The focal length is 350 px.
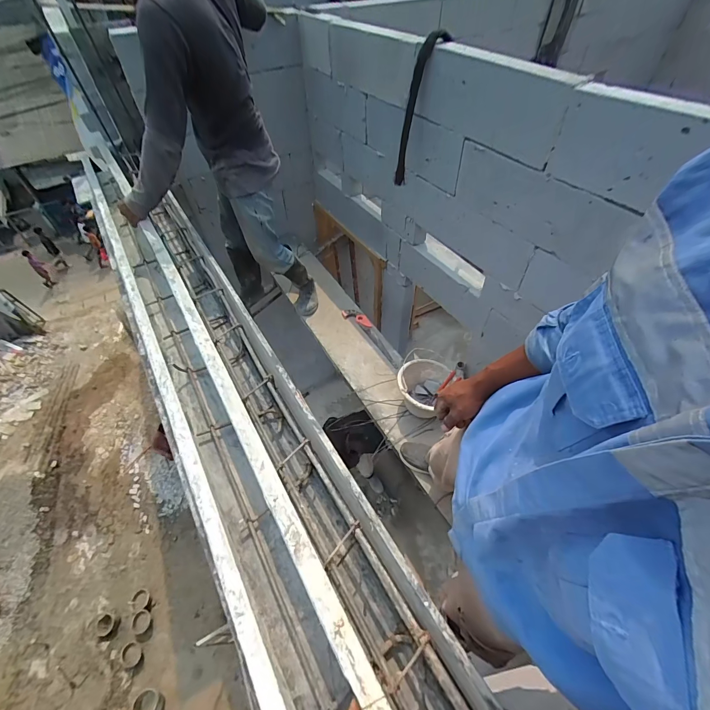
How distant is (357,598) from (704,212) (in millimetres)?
770

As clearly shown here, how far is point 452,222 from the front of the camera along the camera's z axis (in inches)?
51.20

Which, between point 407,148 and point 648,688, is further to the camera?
point 407,148

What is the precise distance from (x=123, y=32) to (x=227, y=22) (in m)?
0.614

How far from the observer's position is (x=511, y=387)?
55.2 cm

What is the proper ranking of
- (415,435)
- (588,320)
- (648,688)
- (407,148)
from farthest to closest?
(415,435)
(407,148)
(588,320)
(648,688)

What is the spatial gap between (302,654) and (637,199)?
1.181 metres

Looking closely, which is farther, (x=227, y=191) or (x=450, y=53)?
(x=227, y=191)

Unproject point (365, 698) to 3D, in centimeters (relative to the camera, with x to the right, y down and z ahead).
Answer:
(1.5, 48.0, 49.0)

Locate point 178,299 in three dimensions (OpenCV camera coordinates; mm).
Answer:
(-504, -159, 1003)

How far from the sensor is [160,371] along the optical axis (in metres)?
0.949

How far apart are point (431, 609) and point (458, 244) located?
1.127m

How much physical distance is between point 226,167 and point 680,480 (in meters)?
1.467

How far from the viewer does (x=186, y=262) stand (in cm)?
133.4

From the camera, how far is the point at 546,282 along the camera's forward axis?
112.6 centimetres

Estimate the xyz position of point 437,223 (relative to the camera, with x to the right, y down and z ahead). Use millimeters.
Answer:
(320, -509, 1356)

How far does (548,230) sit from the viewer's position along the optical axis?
1.039 m

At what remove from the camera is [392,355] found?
1697 millimetres

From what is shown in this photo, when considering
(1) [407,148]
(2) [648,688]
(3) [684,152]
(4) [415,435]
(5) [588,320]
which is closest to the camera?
(2) [648,688]

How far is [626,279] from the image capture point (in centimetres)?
25.1

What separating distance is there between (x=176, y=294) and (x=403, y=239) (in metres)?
1.049

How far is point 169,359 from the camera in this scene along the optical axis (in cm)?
106.8

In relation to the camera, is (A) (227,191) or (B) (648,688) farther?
(A) (227,191)
